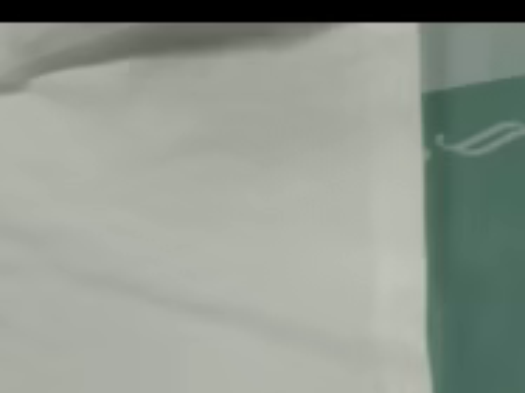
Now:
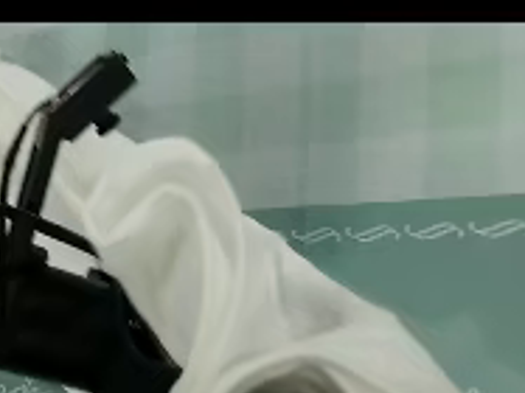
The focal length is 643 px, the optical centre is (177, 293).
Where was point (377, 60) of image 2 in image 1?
out of view
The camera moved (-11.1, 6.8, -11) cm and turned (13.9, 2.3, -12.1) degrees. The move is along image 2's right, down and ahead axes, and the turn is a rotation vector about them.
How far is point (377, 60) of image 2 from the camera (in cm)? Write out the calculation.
Same point in image 1: out of view, so can't triangulate
Estimated depth ≈ 39.2 cm
